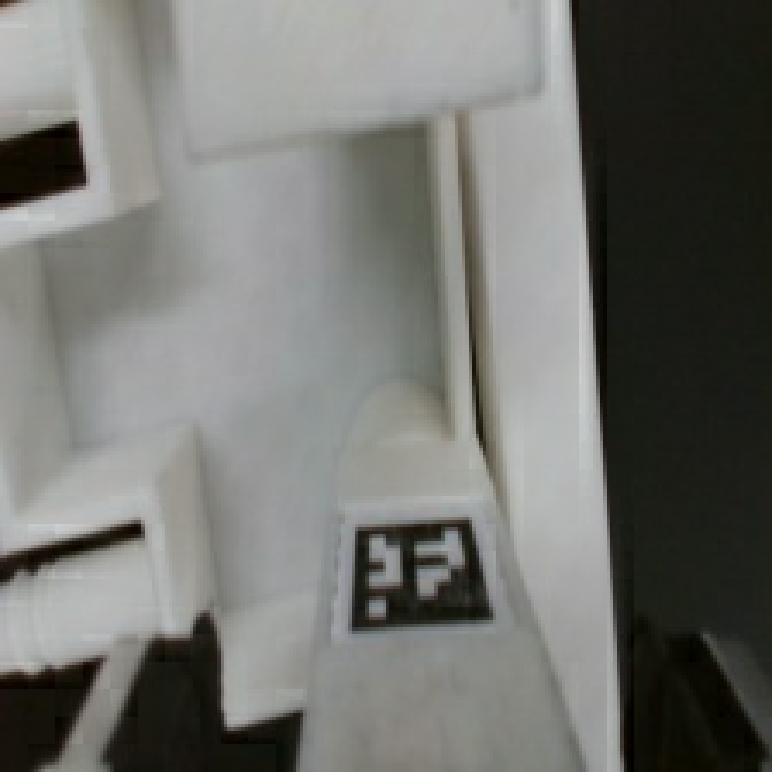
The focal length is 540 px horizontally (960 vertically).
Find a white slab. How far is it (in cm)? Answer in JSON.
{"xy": [256, 70], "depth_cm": 4.6}
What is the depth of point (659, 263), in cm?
13.8
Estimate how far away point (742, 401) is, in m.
0.144
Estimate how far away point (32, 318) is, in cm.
12.8
